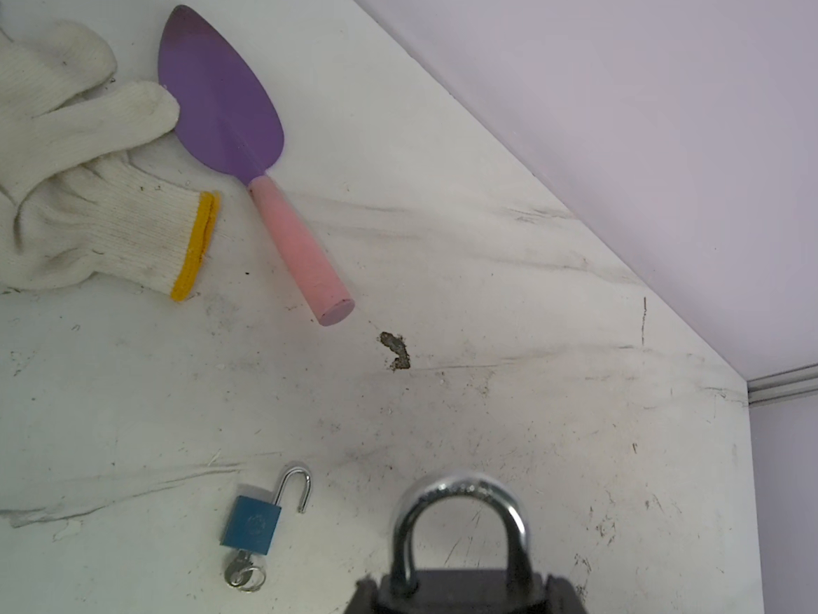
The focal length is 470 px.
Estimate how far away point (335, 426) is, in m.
0.310
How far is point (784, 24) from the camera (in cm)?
39.3
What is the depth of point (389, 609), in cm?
8.4
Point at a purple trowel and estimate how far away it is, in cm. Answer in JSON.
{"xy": [228, 130], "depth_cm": 31.3}
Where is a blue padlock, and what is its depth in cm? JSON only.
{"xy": [251, 525], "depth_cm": 25.6}
